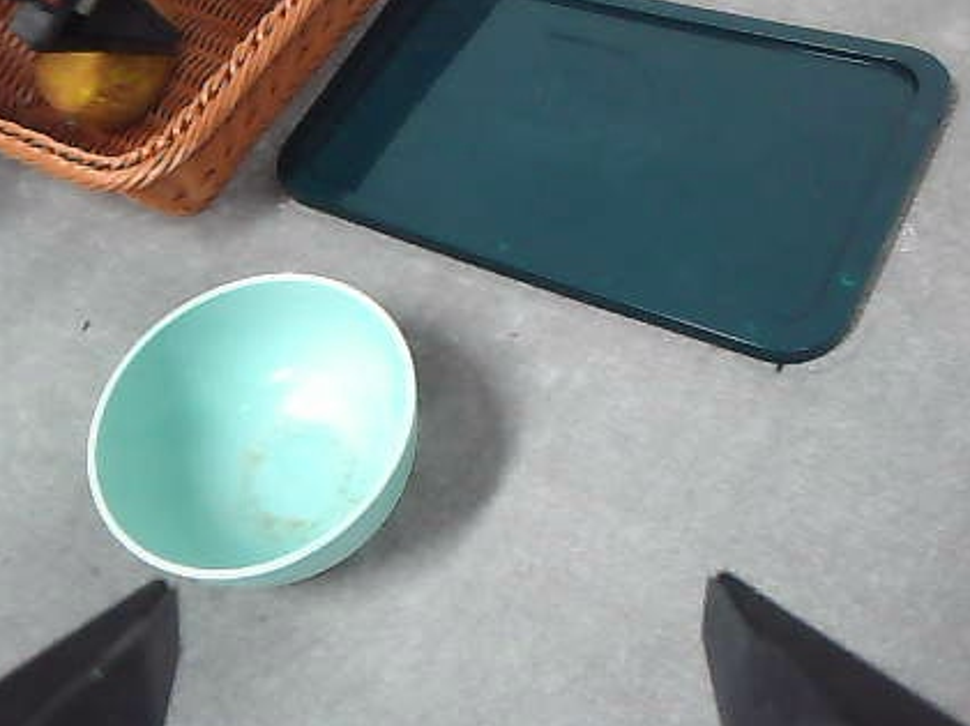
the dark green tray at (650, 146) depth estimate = 45.0 centimetres
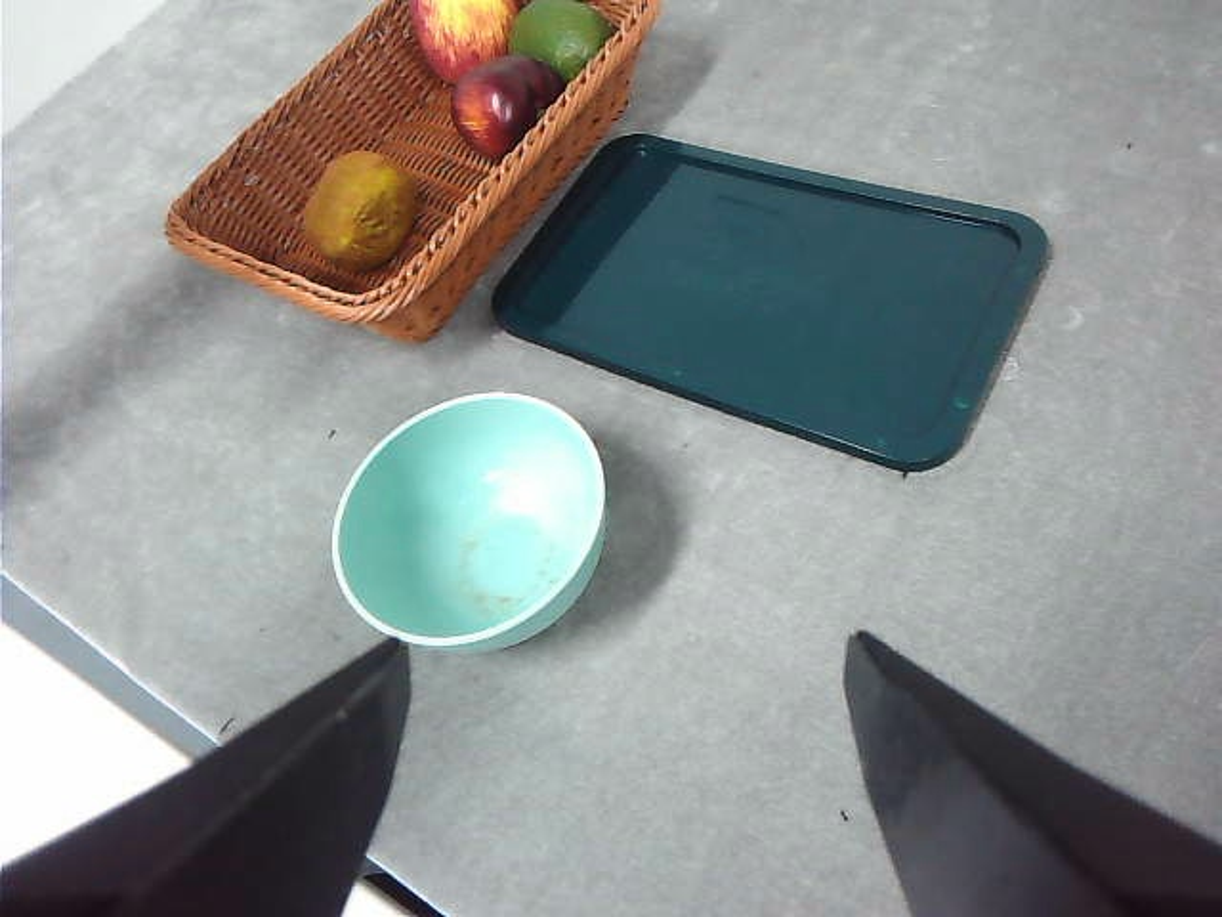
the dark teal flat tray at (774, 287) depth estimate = 45.7 centimetres
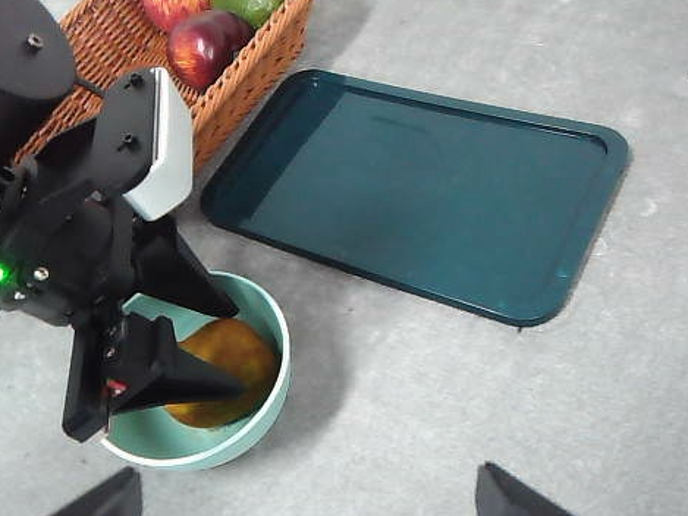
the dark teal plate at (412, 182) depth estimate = 45.8 centimetres
